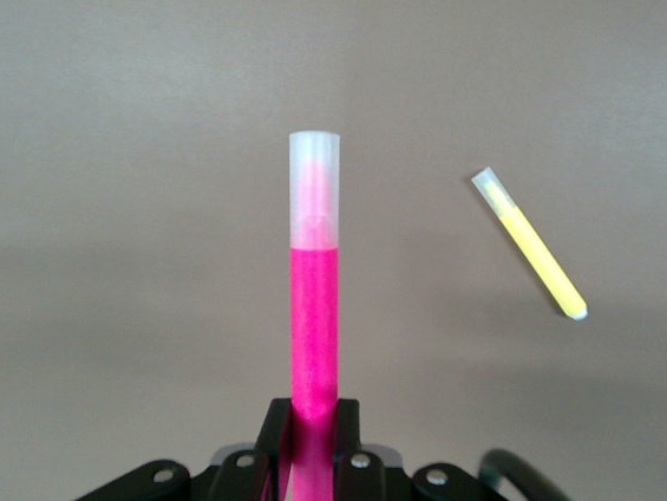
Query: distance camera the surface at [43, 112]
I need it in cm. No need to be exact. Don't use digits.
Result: Thirty-six centimetres.
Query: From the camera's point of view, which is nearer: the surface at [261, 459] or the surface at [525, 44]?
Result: The surface at [261, 459].
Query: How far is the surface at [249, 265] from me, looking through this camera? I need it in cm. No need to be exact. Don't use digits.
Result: Thirty-six centimetres.
